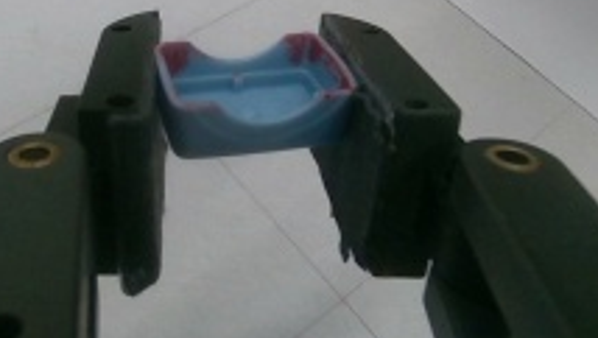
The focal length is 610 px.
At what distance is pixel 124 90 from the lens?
8.4 cm

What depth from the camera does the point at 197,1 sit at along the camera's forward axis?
0.642 ft

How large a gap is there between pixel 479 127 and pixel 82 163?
0.14 m

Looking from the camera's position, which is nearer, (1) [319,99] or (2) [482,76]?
(1) [319,99]

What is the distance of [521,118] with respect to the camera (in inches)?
7.67

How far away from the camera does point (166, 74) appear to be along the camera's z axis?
0.10 meters

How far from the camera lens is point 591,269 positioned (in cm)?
6.8

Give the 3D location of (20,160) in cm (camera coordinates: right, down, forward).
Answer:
(-3.5, -0.1, 7.2)

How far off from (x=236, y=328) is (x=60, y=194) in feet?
0.28

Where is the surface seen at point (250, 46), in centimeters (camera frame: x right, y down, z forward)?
(-1.6, -3.9, 19.0)

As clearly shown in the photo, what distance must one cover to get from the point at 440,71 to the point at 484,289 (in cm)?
12.6

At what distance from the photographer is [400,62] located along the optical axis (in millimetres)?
100

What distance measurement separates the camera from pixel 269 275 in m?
0.15

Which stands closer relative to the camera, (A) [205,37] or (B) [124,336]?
(B) [124,336]

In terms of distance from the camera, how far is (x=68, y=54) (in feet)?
0.57

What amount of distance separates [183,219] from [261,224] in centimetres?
2.0

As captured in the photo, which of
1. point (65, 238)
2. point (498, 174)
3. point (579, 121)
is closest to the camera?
point (65, 238)

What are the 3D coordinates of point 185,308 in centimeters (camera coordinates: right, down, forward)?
(-2.7, 3.3, 14.4)

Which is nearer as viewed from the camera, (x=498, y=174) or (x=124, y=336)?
(x=498, y=174)

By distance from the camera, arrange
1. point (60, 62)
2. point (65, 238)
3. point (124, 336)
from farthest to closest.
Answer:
point (60, 62), point (124, 336), point (65, 238)

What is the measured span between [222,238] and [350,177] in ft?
0.21

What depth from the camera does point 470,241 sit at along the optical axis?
81mm

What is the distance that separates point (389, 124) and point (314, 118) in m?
0.01
